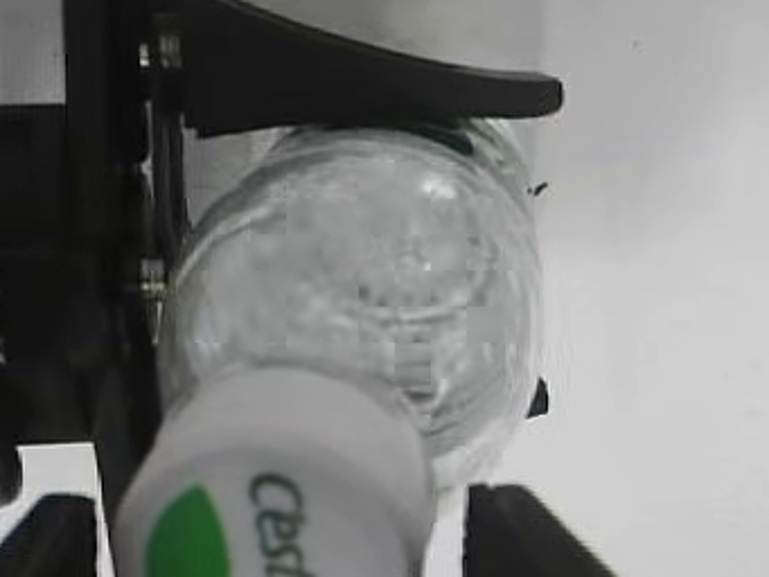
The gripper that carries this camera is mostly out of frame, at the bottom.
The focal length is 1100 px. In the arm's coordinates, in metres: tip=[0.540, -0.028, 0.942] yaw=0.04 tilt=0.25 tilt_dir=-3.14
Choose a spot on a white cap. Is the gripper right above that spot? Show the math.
White cap: at (278, 512)
Spot straight below the gripper: (281, 569)
Offset right in the image ≈ 0.003 m
Offset up in the image ≈ 0.014 m
Image right, in the arm's axes = (cos(yaw), sin(yaw)) = (cos(0.04), sin(0.04)) = (0.999, 0.040)
Image up, in the arm's axes = (-sin(yaw), cos(yaw)) = (-0.040, 0.999)
Move = offset right × image right + offset up × image up = 0.003 × (0.999, 0.040) + 0.014 × (-0.040, 0.999) = (0.002, 0.014) m
Goal = tip + move = (0.540, -0.028) + (0.002, 0.014) = (0.542, -0.014) m
Length of the move = √(0.002² + 0.014²) = 0.014 m
Lined up (within 0.02 m)? 0.014 < 0.02, so yes
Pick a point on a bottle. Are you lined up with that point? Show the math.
Bottle: at (348, 323)
Spot straight below the gripper: (281, 569)
Offset right in the image ≈ -0.001 m
Offset up in the image ≈ 0.010 m
Image right, in the arm's axes = (cos(yaw), sin(yaw)) = (cos(0.04), sin(0.04)) = (0.999, 0.040)
Image up, in the arm's axes = (-sin(yaw), cos(yaw)) = (-0.040, 0.999)
Move = offset right × image right + offset up × image up = -0.001 × (0.999, 0.040) + 0.010 × (-0.040, 0.999) = (-0.001, 0.010) m
Goal = tip + move = (0.540, -0.028) + (-0.001, 0.010) = (0.539, -0.018) m
Length of the move = √((-0.001)² + 0.010²) = 0.010 m
Lined up (within 0.02 m)? 0.010 < 0.02, so yes
